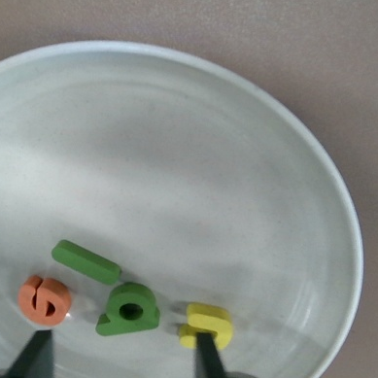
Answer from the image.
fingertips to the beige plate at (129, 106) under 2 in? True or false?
False

